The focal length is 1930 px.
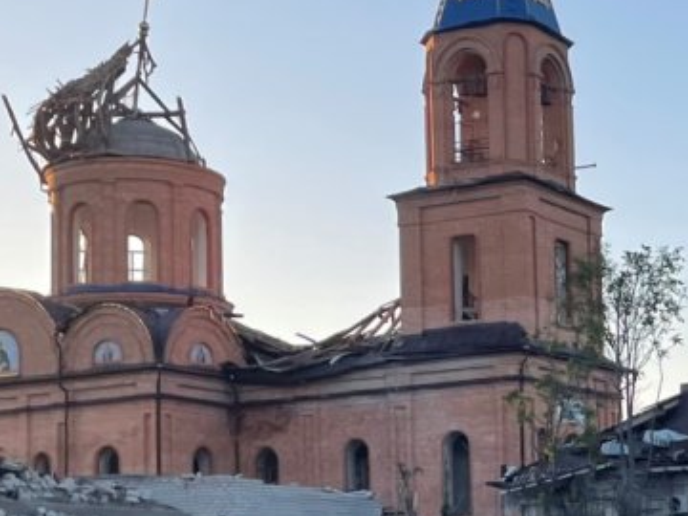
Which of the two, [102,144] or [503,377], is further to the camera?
[102,144]

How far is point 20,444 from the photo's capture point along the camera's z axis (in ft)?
131

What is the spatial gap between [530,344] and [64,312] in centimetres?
1055

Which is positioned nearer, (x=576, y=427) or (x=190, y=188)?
(x=576, y=427)

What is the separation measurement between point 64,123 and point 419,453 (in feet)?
42.2

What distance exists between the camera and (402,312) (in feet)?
126

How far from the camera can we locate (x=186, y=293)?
1686 inches

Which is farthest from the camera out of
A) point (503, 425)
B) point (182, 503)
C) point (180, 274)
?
point (180, 274)

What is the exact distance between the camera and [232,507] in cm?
3045

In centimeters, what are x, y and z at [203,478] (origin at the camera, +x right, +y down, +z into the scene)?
(-221, 346, 3048)

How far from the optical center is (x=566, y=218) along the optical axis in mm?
38502

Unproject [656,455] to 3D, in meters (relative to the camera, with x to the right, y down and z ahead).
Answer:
(5.01, 3.17, 31.31)

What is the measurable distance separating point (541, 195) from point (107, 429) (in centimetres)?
984

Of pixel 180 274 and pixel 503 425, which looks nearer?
pixel 503 425

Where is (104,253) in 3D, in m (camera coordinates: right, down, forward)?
(-5.30, -0.10, 42.65)

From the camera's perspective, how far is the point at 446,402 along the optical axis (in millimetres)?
36722

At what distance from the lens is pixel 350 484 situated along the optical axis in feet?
126

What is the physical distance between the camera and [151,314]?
40169 mm

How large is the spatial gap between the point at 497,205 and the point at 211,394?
7250mm

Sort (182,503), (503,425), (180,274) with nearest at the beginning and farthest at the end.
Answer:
1. (182,503)
2. (503,425)
3. (180,274)

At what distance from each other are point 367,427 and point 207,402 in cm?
355

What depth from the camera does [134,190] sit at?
141 feet

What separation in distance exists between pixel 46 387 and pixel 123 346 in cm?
208
